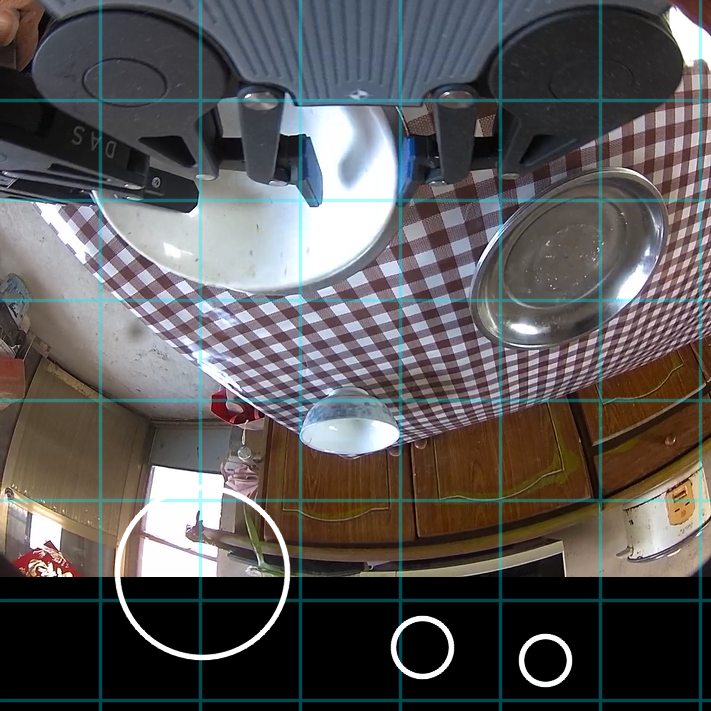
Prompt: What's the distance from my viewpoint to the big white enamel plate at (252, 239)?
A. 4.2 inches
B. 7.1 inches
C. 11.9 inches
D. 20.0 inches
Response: B

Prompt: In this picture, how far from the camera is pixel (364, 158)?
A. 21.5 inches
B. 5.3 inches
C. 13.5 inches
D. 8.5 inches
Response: B

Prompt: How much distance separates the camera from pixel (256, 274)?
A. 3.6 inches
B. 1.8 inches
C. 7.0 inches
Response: C

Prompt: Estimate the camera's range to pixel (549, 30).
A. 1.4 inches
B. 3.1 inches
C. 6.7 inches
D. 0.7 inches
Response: A

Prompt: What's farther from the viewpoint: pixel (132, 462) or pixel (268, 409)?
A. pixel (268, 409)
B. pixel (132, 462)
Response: B

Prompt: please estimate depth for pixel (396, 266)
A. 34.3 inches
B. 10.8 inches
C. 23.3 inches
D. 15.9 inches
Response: B

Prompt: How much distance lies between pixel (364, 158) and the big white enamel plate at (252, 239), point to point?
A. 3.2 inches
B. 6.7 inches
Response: A

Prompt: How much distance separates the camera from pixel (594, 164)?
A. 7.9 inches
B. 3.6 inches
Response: A

